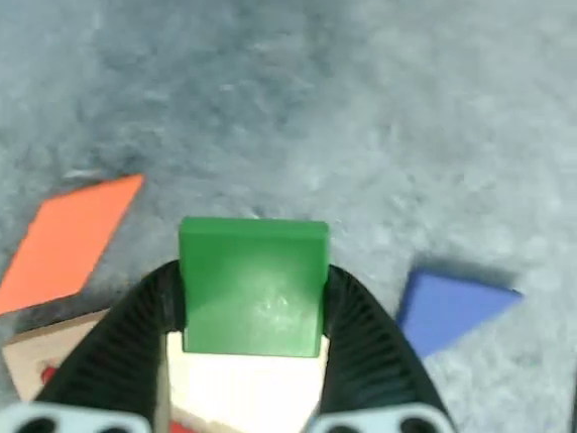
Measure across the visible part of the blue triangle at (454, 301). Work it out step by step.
Actual size ~ 2.8 cm
Endpoints: (436, 272), (471, 328)
Apparent size = sqrt((471 - 436)**2 + (328 - 272)**2) = 66 px
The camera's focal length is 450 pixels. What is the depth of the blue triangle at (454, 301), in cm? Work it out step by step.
Depth = focal length * actual size / apparent size = 450 * 2.8 / 66 = 19.1 cm
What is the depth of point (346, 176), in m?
0.177
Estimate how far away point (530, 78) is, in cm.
17.8
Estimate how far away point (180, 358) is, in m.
0.180
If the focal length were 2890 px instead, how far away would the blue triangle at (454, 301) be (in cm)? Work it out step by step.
Depth = focal length * actual size / apparent size = 2890 * 2.8 / 66 = 122.6 cm
